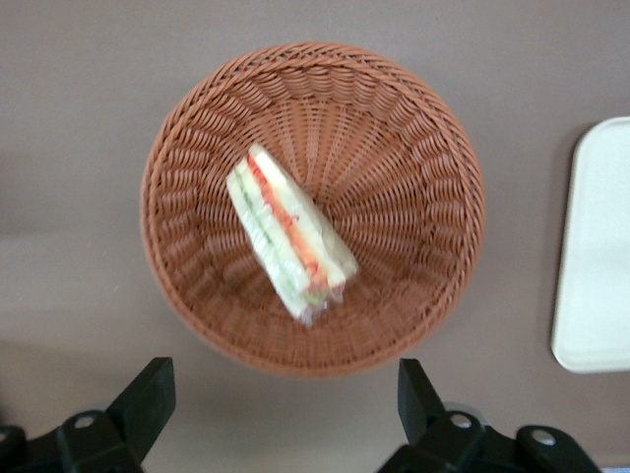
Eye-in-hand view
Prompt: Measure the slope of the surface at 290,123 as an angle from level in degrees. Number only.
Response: 3

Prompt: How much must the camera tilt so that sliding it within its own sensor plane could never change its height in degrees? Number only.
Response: 16

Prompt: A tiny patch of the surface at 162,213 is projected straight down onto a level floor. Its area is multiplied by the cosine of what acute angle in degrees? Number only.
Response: 64

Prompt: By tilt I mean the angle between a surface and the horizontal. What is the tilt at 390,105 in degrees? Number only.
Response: 64

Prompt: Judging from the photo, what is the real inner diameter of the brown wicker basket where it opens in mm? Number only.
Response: 274

